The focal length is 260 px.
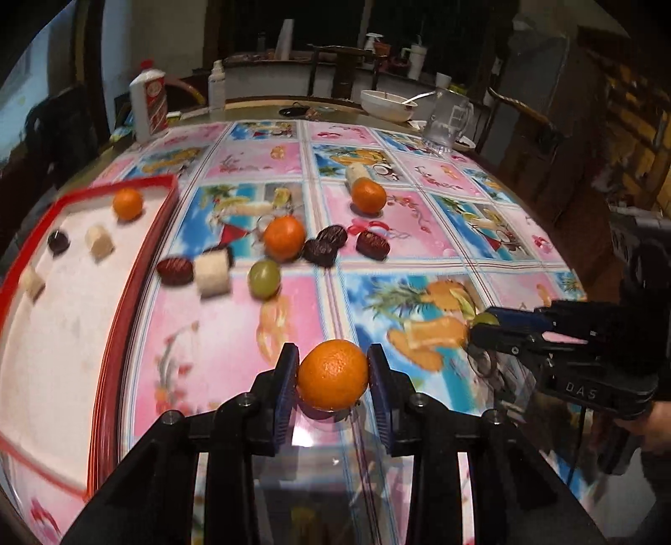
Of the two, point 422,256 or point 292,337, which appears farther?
point 422,256

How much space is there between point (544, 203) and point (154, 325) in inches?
55.53

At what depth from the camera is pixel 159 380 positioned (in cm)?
12.7

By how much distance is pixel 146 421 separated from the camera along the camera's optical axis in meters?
0.11

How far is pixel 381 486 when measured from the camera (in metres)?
0.11

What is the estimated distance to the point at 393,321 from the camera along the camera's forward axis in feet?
0.60

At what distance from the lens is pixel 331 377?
0.339 ft

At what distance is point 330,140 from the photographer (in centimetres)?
40.8

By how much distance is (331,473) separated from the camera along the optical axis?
11.2 cm

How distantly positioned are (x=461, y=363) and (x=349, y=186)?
0.22 metres

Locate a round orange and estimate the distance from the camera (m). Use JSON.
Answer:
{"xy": [333, 374], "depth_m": 0.104}

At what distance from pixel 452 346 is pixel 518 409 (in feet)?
0.26

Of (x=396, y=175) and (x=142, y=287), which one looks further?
(x=396, y=175)

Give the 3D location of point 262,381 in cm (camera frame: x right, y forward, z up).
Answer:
(-2.7, 9.3, -3.8)

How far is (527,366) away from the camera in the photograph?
0.12 metres

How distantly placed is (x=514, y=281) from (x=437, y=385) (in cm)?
17.0

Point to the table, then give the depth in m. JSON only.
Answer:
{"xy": [251, 318], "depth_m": 0.168}

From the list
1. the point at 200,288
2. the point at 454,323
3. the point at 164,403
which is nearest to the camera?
the point at 164,403

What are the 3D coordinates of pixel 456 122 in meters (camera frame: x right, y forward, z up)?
(0.271, 0.439, 0.353)
